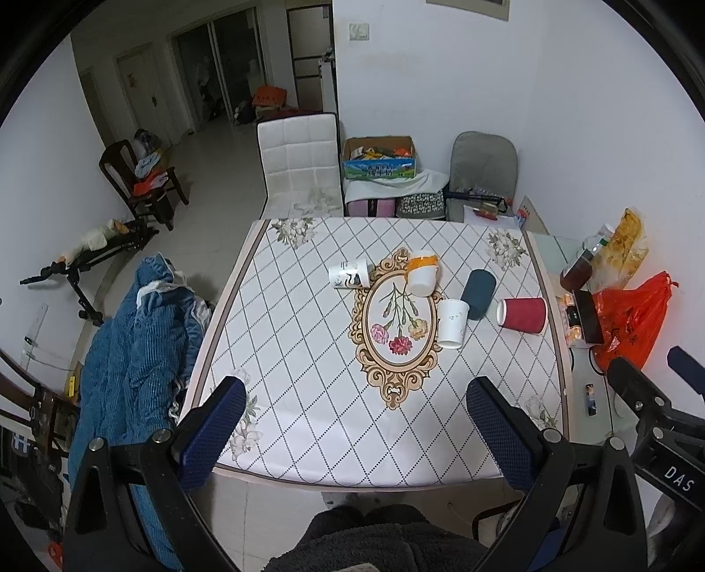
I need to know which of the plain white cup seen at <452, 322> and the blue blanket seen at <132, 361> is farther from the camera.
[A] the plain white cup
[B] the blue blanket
[B] the blue blanket
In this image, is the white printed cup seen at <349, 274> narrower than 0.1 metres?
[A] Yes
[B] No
[A] Yes
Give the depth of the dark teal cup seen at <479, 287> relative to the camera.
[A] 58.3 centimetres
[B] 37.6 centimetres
[A] 58.3 centimetres
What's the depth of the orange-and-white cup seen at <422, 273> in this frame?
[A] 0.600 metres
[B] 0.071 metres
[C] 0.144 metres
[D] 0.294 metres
[A] 0.600 metres
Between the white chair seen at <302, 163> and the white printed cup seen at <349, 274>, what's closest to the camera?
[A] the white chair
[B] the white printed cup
[B] the white printed cup
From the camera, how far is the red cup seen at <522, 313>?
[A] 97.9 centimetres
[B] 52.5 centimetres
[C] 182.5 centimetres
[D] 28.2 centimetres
[B] 52.5 centimetres
